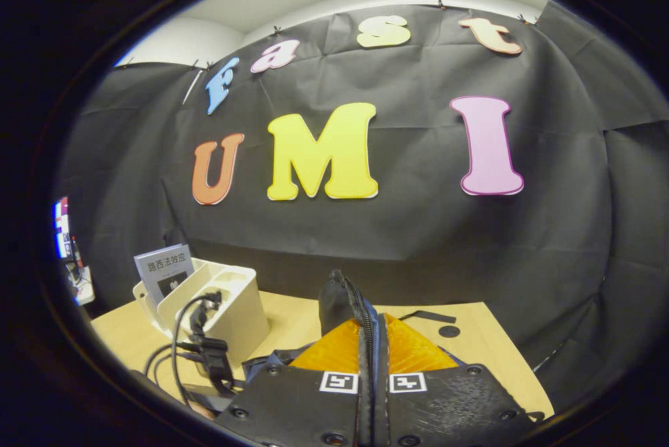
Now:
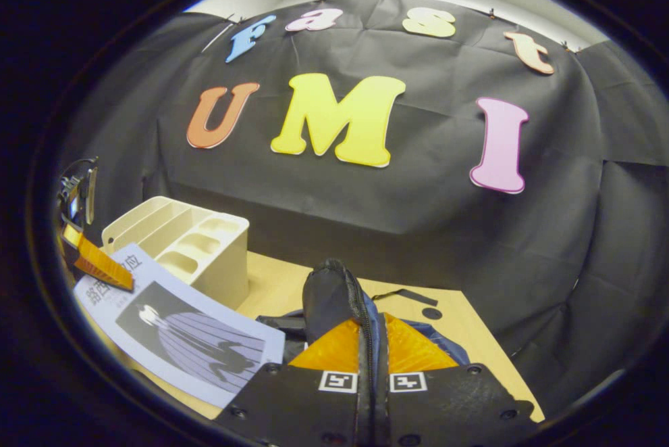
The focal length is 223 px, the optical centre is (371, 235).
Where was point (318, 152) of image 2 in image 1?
[310, 194]
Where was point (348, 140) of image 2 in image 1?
[334, 177]
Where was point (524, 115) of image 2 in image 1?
[505, 106]
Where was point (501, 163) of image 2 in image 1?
[492, 164]
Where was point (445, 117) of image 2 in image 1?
[424, 130]
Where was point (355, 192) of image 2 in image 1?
[353, 225]
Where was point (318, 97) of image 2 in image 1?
[297, 138]
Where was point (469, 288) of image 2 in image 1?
[490, 298]
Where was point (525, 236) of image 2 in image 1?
[538, 235]
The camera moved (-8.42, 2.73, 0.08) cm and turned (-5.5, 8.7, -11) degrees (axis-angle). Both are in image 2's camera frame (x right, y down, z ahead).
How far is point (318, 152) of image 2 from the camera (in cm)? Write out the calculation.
Match in image 1: (310, 194)
Lens distortion: too large to triangulate
Estimated depth ≈ 58.5 cm
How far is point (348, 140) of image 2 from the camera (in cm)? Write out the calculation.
Match in image 1: (334, 177)
Lens distortion: too large to triangulate
Estimated depth ≈ 57.1 cm
